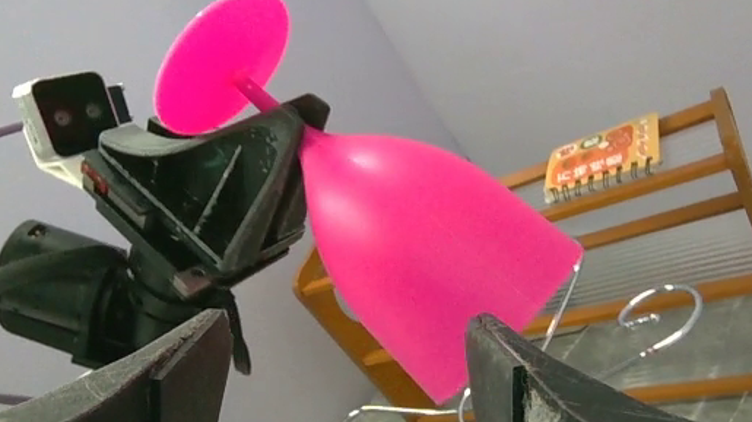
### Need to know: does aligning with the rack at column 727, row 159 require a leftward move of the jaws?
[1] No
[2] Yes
[1]

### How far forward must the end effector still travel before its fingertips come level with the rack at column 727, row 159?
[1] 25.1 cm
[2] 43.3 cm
[1]

